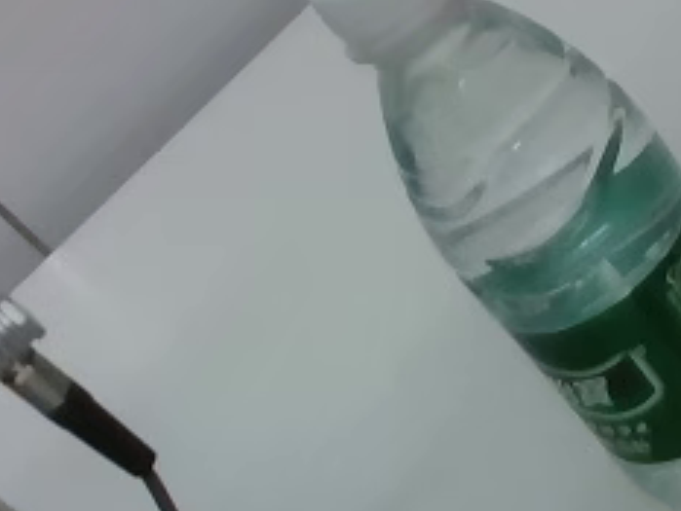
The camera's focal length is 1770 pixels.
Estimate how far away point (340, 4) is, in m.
0.374
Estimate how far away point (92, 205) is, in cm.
86.3
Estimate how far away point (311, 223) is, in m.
0.706
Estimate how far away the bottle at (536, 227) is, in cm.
41.2
